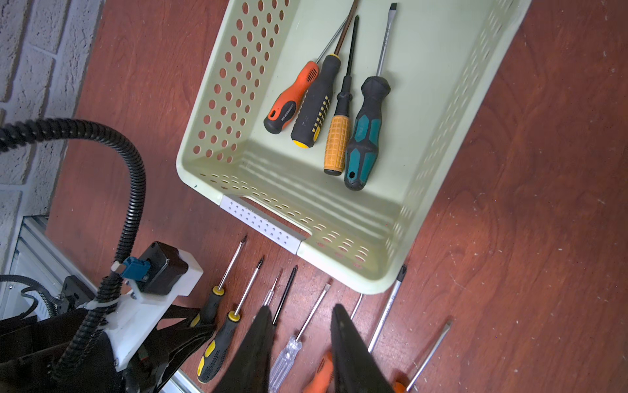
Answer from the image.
Question: How far ahead of your fingertips is the light green bin at (x=340, y=245), counting only the way the gripper faces? No need to be exact.
Answer: Roughly 3 in

Question: how much do we shift the wrist sideways to center the fingers on the light green bin at (x=340, y=245)
No need to be exact.
Answer: Right: 1 in

